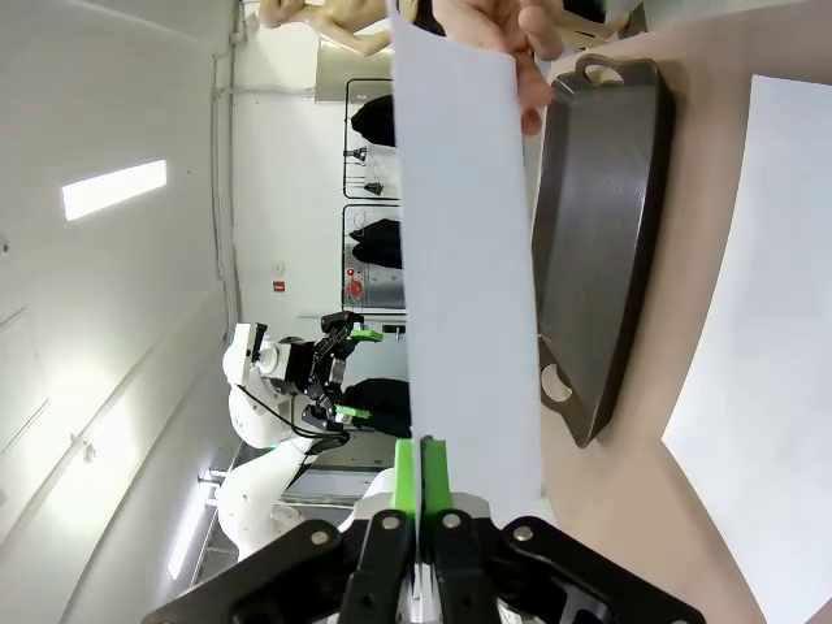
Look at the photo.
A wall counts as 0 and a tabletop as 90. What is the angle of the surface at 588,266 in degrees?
87
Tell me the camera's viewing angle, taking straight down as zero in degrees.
85
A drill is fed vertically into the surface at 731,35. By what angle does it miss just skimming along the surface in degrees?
90
